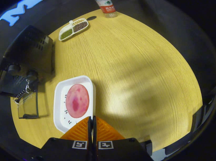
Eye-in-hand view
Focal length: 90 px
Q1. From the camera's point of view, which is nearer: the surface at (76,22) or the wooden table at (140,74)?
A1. the wooden table at (140,74)

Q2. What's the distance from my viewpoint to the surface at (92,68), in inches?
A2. 9.1 inches

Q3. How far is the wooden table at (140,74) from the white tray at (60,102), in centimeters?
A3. 22.3 centimeters

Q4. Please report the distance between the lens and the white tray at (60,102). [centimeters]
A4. 20.0 centimeters

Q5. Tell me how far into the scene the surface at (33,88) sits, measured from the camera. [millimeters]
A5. 213 millimeters

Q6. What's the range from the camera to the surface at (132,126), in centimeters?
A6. 14.7 centimeters

